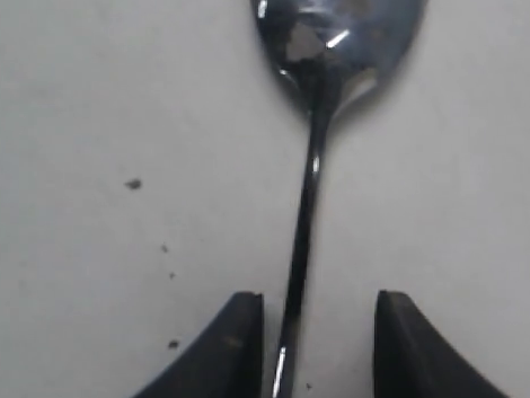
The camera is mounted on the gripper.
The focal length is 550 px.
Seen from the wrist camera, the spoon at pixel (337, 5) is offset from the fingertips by 0.3 cm right.
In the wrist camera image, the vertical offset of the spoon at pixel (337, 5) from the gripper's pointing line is 6.6 cm up.
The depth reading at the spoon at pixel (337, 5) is 11.3 cm.
